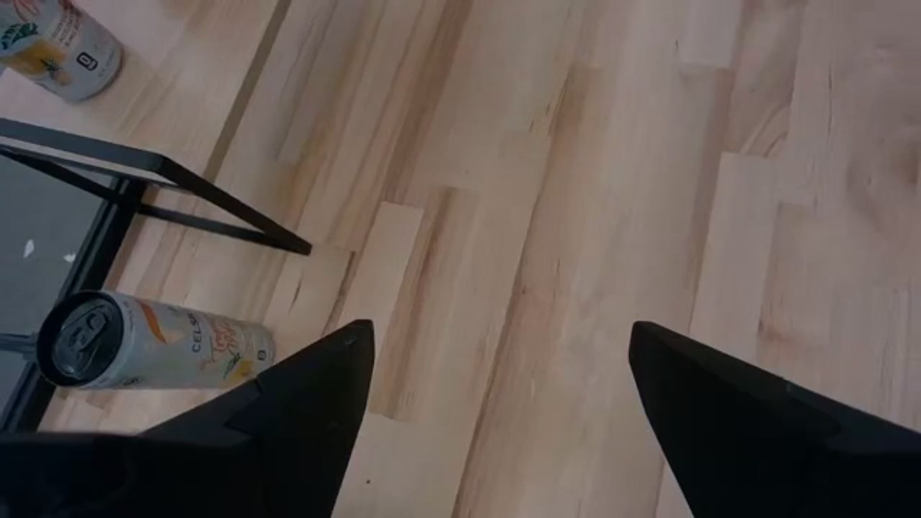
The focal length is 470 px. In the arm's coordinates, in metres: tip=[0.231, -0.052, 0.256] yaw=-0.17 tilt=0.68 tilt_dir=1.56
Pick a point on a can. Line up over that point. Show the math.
Can: pixel (120, 340)
Going straight down, the gripper lands at: (522, 396)
Offset right in the picture ≈ -0.219 m
Offset up in the picture ≈ 0.024 m
Picture right, in the arm's axes = (cos(yaw), sin(yaw)) = (cos(-0.17), sin(-0.17)) = (0.986, -0.169)
Picture up, in the arm's axes = (-sin(yaw), cos(yaw)) = (0.169, 0.986)
Move = offset right × picture right + offset up × picture up = -0.219 × (0.986, -0.169) + 0.024 × (0.169, 0.986) = (-0.212, 0.061) m
New position = tip + move = (0.231, -0.052) + (-0.212, 0.061) = (0.019, 0.009) m
Length of the move = √((-0.212)² + 0.061²) = 0.221 m
Lined up before moving (within 0.02 m)? 0.221 ≥ 0.02, so no
